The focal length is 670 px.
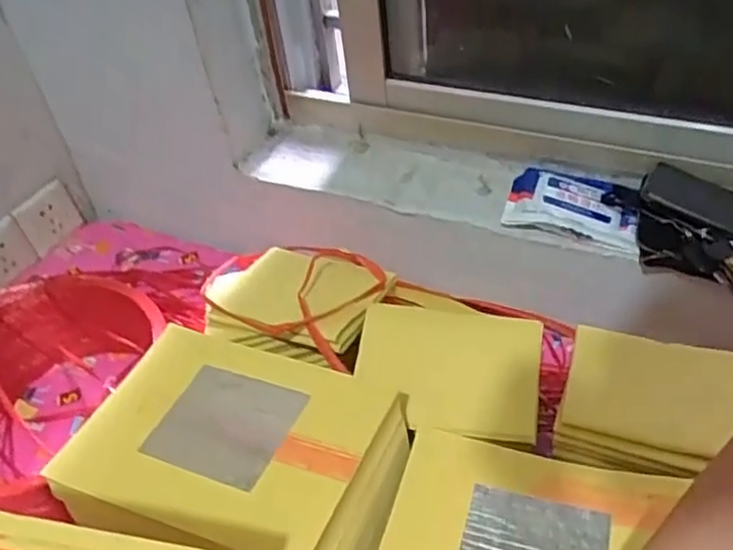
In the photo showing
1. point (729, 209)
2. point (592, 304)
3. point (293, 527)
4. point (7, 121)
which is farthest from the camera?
point (7, 121)

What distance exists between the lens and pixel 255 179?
2.944 feet

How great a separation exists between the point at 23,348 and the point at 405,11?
0.656 meters

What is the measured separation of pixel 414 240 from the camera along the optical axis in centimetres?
82.9

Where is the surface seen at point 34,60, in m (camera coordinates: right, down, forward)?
(-0.446, -0.289, 0.935)

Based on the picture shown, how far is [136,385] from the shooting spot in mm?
581

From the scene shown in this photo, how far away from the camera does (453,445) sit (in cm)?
56.1

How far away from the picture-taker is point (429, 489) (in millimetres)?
539

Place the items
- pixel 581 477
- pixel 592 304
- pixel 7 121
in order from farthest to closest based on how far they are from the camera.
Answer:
pixel 7 121 → pixel 592 304 → pixel 581 477

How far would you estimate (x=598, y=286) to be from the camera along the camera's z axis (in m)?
0.734

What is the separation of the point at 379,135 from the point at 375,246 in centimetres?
15.1

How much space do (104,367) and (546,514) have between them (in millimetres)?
591

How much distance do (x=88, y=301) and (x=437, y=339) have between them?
425mm

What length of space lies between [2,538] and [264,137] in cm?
67.3

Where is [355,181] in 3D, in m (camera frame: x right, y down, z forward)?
(-0.014, -0.116, 0.831)

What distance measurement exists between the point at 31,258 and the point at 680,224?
2.861ft

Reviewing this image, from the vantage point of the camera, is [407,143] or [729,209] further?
[407,143]

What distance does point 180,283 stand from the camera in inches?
36.49

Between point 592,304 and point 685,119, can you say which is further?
point 592,304

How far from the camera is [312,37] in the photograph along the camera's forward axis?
105.2cm

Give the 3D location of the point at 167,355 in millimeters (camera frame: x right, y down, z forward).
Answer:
(-173, 71, 599)

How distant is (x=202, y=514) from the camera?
1.580 ft

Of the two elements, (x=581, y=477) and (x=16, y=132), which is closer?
(x=581, y=477)
